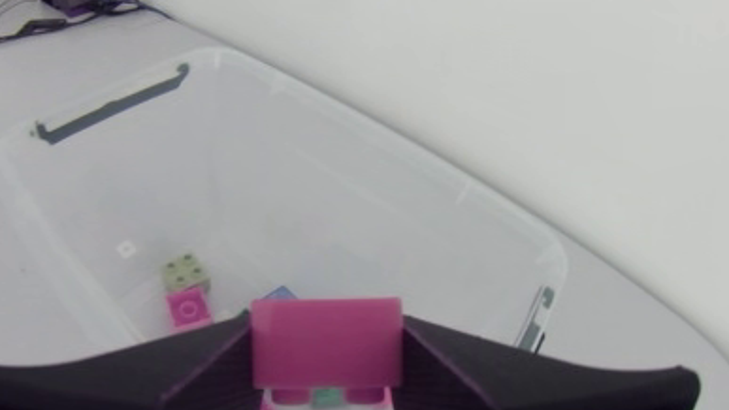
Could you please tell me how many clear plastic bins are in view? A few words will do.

One clear bin.

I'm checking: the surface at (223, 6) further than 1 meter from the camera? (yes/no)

no

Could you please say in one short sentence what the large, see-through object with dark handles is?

It is a clear plastic storage bin.

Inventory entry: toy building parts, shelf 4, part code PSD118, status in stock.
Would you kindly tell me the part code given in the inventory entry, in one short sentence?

The part code is PSD118.

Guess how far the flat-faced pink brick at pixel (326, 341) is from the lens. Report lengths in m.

0.083

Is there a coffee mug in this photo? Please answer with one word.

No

